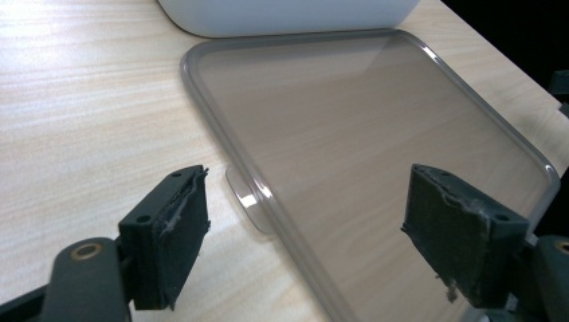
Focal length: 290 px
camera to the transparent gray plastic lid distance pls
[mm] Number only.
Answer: 208
